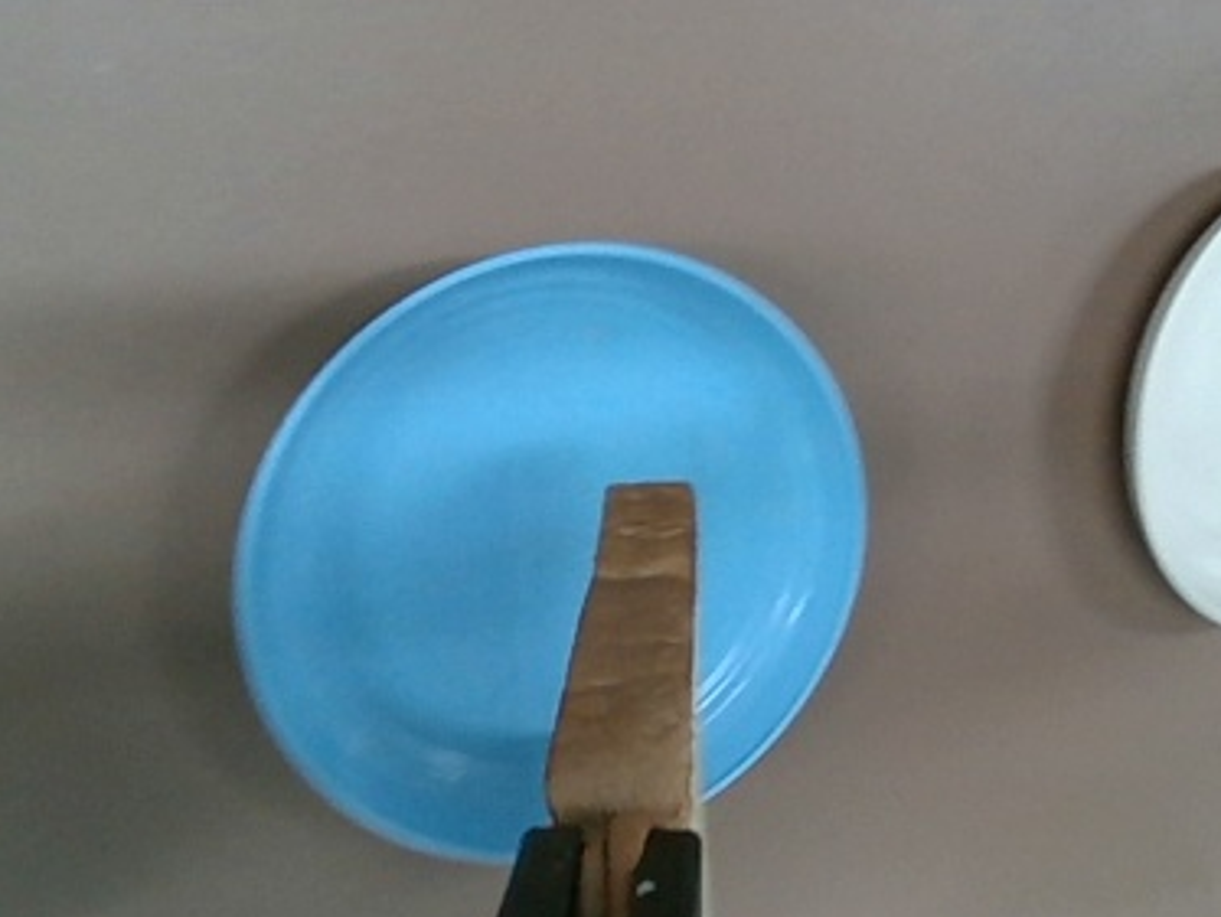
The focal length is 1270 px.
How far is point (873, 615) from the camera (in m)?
0.470
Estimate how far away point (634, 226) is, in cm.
39.5
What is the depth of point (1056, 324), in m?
0.471
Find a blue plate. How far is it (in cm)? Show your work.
Location: (426, 507)
Edges: (239, 641), (856, 445)
Size in the image = √((856 - 239)² + (641 - 445)²) = 647 px
Physical size ≈ 20.1 cm
Depth = focal length × physical size / size in the image = 1270 × 20.1 / 647 = 39.5 cm
